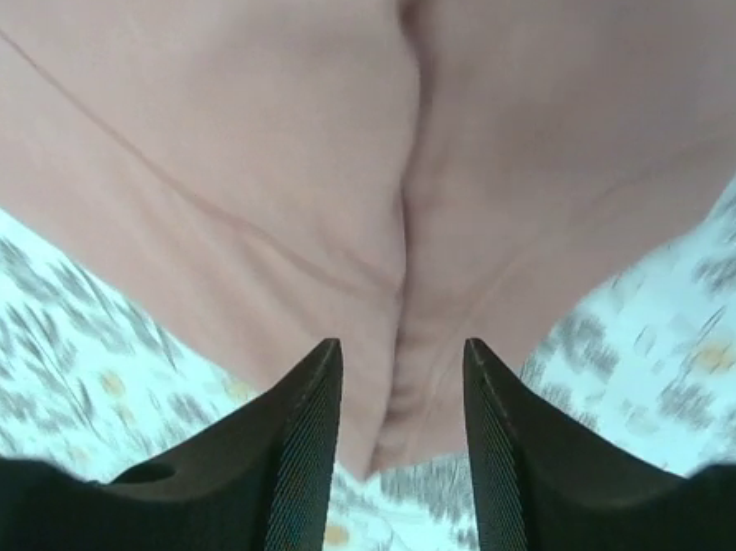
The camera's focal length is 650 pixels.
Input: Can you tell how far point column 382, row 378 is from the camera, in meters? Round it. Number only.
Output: 0.26
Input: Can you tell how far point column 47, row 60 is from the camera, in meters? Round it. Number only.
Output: 0.24
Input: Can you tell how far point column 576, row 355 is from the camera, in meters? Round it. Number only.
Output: 0.23
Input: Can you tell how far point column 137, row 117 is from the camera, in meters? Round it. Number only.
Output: 0.24
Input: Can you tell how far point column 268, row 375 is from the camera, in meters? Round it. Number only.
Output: 0.28
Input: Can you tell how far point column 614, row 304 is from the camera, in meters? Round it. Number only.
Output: 0.22
